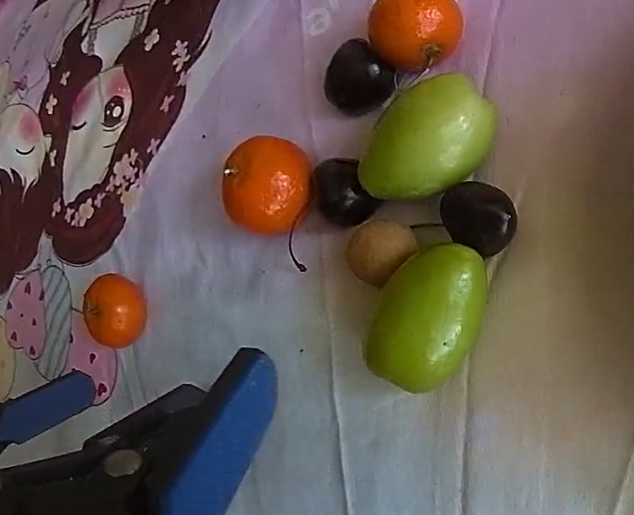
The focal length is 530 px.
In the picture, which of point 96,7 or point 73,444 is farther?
point 96,7

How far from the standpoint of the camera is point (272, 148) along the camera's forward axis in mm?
207

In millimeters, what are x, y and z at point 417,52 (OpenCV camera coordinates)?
(36, -78, 187)

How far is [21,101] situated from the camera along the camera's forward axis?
0.364 meters

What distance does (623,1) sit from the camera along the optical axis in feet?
0.527

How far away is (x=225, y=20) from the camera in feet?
0.876

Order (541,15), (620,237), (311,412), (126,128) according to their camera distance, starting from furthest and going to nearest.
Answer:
(126,128)
(311,412)
(541,15)
(620,237)

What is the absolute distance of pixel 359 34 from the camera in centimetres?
22.0

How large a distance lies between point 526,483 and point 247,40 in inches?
9.34

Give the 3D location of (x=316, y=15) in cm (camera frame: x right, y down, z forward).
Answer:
(-0.5, -11.3, 23.3)

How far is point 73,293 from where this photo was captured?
31.1 centimetres

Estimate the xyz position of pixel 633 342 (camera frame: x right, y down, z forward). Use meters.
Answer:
(0.104, 0.031, 0.153)

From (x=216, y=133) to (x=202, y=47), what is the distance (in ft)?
0.186

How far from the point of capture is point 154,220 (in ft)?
0.902

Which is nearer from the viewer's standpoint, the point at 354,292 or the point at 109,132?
the point at 354,292

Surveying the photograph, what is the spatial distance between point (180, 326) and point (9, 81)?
29.4cm

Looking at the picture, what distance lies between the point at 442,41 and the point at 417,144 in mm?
46

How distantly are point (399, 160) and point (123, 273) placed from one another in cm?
17.9

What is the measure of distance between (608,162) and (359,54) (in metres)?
0.105

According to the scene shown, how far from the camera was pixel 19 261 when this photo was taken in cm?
35.5

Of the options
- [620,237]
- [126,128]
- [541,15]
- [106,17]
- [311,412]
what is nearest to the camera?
[620,237]

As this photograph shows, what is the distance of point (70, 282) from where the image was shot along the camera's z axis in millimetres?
314

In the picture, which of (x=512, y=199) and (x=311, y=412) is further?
(x=311, y=412)
